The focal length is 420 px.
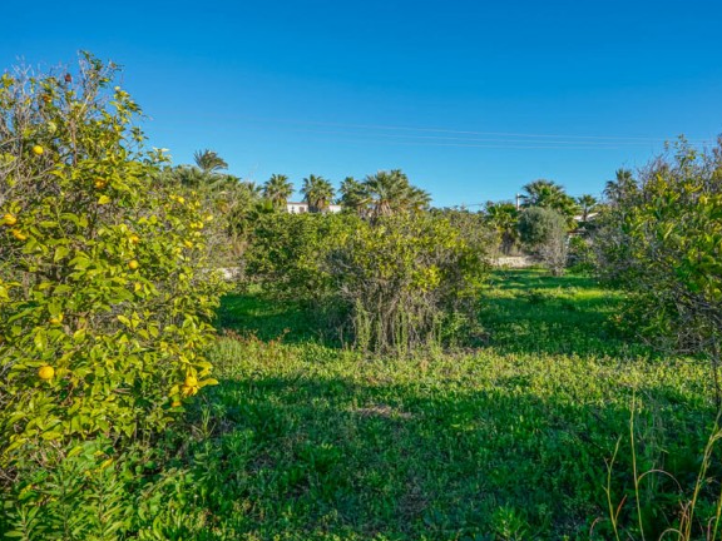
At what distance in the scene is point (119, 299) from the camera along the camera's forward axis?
8.53 ft

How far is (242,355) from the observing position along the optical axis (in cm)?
692

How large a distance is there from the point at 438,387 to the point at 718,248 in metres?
3.57

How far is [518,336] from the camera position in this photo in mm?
7504

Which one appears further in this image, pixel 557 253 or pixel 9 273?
pixel 557 253

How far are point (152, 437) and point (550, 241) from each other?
70.1 ft

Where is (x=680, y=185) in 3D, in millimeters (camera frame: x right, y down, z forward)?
(4478, -1184, 5452)

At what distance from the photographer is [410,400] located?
15.9 ft

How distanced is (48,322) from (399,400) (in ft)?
11.2

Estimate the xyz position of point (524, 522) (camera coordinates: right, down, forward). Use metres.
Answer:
(1.07, 1.64, 2.62)

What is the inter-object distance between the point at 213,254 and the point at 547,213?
88.9 ft

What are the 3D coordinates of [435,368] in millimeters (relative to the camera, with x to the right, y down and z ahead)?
(1110, 1438, 6026)

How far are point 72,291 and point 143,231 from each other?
0.75 metres

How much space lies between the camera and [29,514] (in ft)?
7.51

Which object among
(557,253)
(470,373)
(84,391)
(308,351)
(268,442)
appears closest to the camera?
(84,391)

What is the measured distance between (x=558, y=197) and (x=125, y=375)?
114 feet

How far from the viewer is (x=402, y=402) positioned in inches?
189

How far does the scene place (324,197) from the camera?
32.8 meters

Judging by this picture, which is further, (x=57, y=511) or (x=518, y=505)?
(x=518, y=505)

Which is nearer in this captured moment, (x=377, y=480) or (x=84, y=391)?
(x=84, y=391)

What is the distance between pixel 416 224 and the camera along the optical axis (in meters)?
7.71

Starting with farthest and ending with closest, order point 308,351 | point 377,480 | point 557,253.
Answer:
point 557,253
point 308,351
point 377,480

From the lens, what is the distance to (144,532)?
275 centimetres
